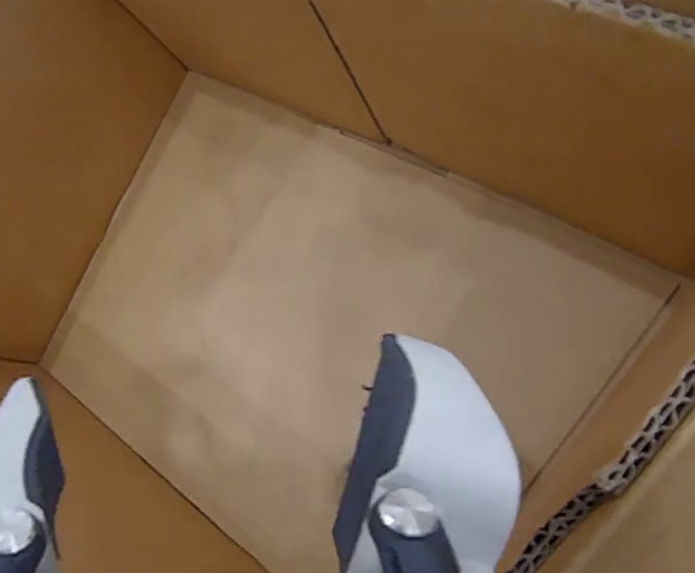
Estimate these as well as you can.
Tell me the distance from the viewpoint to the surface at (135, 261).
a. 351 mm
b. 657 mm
a
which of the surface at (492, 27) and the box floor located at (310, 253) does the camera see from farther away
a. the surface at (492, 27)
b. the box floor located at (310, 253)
b
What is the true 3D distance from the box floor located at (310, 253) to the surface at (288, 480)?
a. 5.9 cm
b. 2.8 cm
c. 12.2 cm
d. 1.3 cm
c
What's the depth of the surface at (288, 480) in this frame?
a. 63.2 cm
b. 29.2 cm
b
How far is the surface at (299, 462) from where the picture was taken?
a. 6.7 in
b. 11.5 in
b
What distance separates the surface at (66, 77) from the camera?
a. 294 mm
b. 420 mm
a
